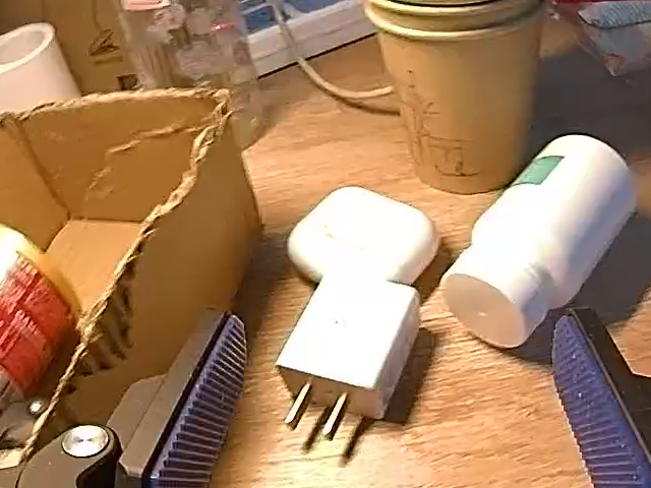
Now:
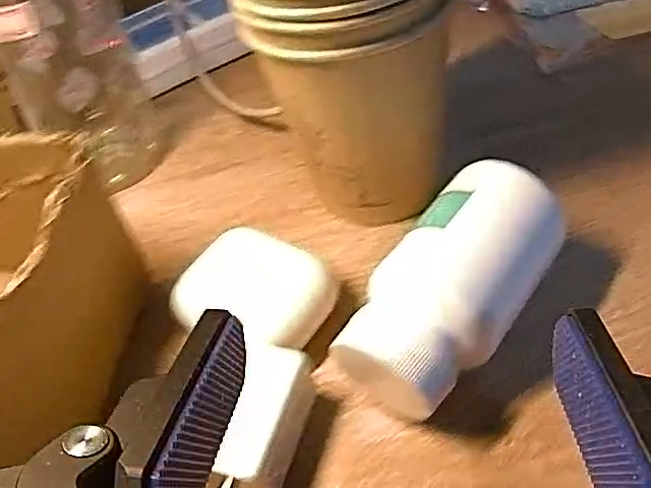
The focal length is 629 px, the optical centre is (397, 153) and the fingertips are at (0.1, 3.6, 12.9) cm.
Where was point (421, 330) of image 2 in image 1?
[523, 264]
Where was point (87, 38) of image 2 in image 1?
[209, 15]
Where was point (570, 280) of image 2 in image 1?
[635, 246]
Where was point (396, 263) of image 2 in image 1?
[499, 212]
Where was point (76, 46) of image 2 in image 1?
[195, 22]
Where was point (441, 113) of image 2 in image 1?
[531, 100]
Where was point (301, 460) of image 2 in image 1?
[406, 382]
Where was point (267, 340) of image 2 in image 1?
[381, 278]
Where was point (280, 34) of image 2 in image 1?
[403, 14]
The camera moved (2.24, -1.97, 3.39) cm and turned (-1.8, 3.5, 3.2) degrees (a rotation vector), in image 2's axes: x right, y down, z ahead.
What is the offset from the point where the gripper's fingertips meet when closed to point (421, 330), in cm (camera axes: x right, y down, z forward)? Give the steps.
Match in image 1: (523, 264)
Lens distortion: small
Without the rotation = (523, 264) rotated by (1.8, -3.5, -3.2) degrees = (488, 237)
Shift in y = 237 − 330 = -93 px
Pixels from centre = 237 − 153 = 84 px
Depth = (focal length × move down − pixels from centre × move ahead) ÷ shift = (629 × (-1.97) − 84 × 3.39) ÷ (-93) = (-1239.13 − 284.76) ÷ (-93) = -1523.89 ÷ (-93) = 16.4 cm
Right of the camera = (x − centre x) × depth ÷ focal length = (421 − 397) × 16.4 ÷ 629 = 0.6 cm
Down from the camera = (y − centre y) × depth ÷ focal length = (330 − 153) × 16.4 ÷ 629 = 4.6 cm
Offset = (right, down, depth) − fingertips = (0.6, 4.6, 16.4) − (0.1, 3.6, 12.9) = (0.5, 1.0, 3.5) cm
Would the fingertips close on that exact spot? no
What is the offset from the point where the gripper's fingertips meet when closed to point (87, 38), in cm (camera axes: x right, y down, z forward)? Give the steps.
Match in image 1: (209, 15)
Lens distortion: too large to triangulate
Estimated depth ≈ 23.2 cm
Right of the camera ≈ -12.7 cm
Down from the camera ≈ -4.7 cm
Offset = (right, down, depth) − fingertips = (-12.7, -4.7, 23.2) − (0.1, 3.6, 12.9) = (-12.8, -8.3, 10.3) cm
Would the fingertips close on that exact spot? no
